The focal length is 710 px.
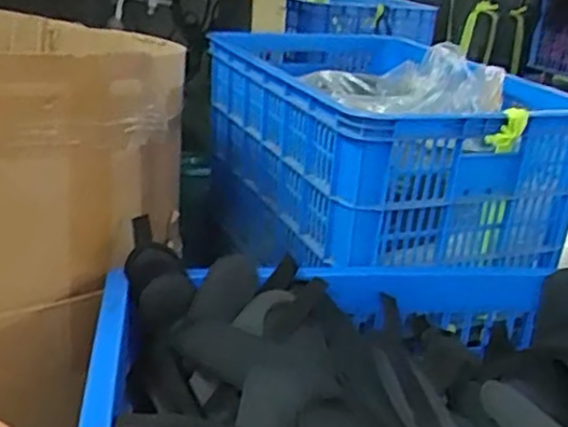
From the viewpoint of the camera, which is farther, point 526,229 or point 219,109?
point 219,109

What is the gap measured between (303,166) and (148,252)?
278 millimetres

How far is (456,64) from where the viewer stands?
114.2 cm

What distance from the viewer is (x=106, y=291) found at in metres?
0.80

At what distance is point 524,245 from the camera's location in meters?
0.99

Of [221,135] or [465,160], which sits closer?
[465,160]

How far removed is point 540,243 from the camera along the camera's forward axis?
0.99 metres

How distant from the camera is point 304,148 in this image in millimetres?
974

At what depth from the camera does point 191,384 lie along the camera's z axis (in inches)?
30.55

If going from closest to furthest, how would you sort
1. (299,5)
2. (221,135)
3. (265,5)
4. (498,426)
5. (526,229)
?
(498,426) < (526,229) < (221,135) < (265,5) < (299,5)

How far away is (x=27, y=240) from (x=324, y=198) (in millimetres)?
370

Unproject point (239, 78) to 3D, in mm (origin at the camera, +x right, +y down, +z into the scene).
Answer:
(-72, -220, 1155)

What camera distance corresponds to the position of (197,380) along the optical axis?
77.5 centimetres

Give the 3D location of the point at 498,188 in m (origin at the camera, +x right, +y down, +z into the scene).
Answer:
(0.284, -0.034, 0.923)

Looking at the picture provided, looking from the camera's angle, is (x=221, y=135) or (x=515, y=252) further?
(x=221, y=135)

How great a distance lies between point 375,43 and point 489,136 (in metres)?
0.58

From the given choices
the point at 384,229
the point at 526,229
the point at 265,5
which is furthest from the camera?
the point at 265,5

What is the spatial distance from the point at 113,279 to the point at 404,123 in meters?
0.38

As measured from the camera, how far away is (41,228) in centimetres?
75.0

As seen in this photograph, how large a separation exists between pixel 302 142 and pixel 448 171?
20.7cm

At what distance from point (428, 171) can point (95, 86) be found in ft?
1.41

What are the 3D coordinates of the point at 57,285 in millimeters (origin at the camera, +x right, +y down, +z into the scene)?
(-247, 78, 782)

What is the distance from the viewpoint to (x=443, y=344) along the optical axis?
2.845 ft
